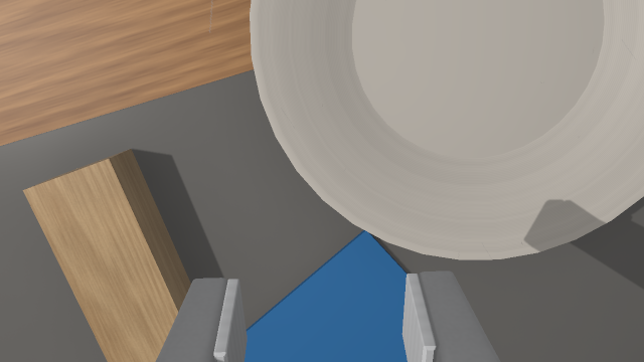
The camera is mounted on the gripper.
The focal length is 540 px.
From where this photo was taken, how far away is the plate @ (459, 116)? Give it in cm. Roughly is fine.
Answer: 23 centimeters
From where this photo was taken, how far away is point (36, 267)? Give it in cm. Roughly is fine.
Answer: 25 centimeters
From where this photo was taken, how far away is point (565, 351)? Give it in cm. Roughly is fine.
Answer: 26 centimeters
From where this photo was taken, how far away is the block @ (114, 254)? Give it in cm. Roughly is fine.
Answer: 22 centimeters
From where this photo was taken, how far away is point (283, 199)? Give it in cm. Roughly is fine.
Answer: 24 centimeters
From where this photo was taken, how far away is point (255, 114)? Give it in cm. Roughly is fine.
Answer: 23 centimeters
